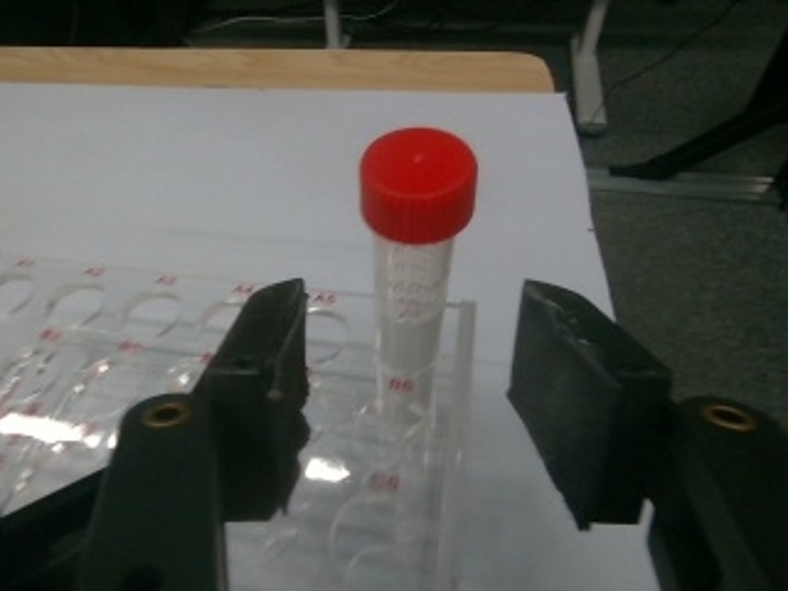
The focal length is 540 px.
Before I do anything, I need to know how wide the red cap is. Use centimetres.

1.9

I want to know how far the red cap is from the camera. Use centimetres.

9.3

